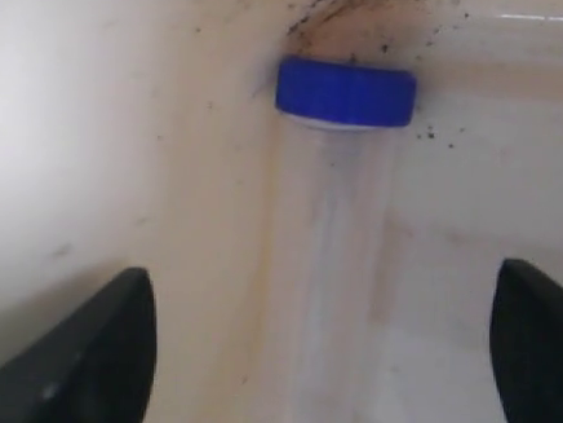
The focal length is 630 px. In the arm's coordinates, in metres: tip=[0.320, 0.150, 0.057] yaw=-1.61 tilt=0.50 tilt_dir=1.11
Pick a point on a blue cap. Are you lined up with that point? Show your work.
Blue cap: at (345, 92)
Where the gripper would land: (418, 227)
Error right in the picture ≈ -0.009 m
Error up in the picture ≈ 0.039 m
Picture right, in the arm's axes = (cos(yaw), sin(yaw)) = (cos(-1.61), sin(-1.61)) = (-0.039, -0.999)
Picture up, in the arm's axes = (-sin(yaw), cos(yaw)) = (0.999, -0.039)
Move = error right × picture right + error up × picture up = -0.009 × (-0.039, -0.999) + 0.039 × (0.999, -0.039) = (0.039, 0.007) m
New position = tip + move = (0.320, 0.150) + (0.039, 0.007) = (0.359, 0.157) m
Length of the move = √(0.039² + 0.007²) = 0.040 m
Lined up (within 0.02 m)? 0.040 ≥ 0.02, so no
